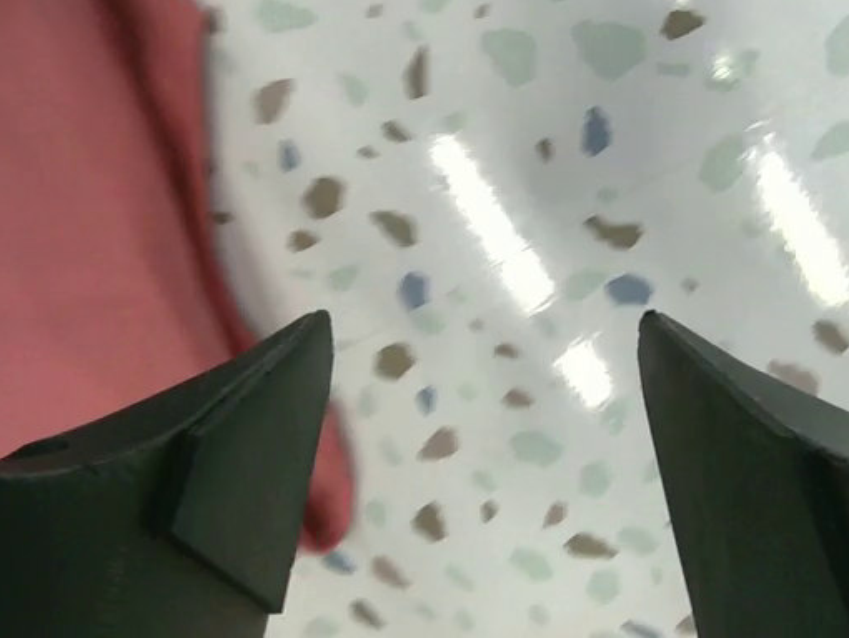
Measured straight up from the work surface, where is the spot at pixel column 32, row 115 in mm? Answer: 24 mm
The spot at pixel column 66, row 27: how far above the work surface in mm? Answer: 23 mm
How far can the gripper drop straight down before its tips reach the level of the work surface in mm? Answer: 90 mm
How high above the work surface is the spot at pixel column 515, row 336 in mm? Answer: 0 mm
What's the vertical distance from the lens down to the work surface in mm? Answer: 223 mm
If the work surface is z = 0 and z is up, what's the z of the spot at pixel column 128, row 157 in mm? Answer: 20 mm
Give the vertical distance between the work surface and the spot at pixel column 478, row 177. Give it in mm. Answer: 0 mm
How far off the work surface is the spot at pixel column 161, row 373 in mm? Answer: 29 mm
